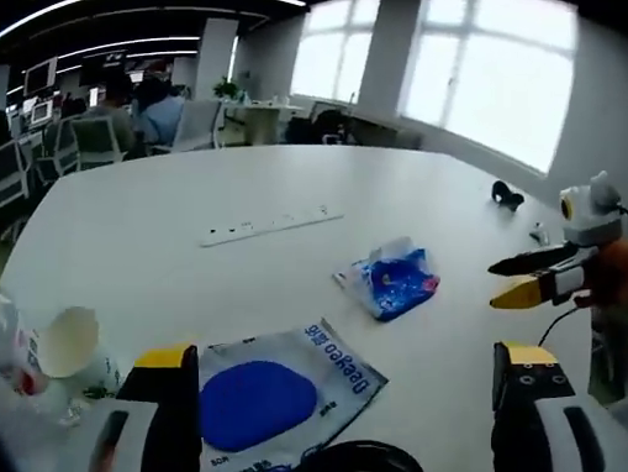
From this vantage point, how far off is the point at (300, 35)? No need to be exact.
About 3.6 m.
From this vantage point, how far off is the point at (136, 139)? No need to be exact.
About 1.5 m.
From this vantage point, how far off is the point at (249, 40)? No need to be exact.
About 4.8 m.
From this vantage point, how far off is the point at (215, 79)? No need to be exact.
About 4.3 m.
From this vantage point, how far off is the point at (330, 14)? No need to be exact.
About 3.0 m.
